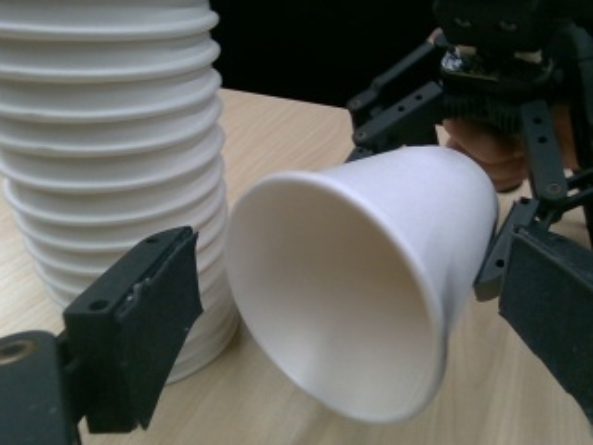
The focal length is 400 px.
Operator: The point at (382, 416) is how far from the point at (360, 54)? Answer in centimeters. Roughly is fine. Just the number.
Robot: 73
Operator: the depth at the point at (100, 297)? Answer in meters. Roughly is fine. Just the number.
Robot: 0.07
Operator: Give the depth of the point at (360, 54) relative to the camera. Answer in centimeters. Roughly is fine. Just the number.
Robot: 74
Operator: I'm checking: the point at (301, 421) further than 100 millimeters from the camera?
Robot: yes
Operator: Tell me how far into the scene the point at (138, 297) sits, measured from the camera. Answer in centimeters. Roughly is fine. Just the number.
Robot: 7
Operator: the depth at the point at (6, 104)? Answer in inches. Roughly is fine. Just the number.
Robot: 5
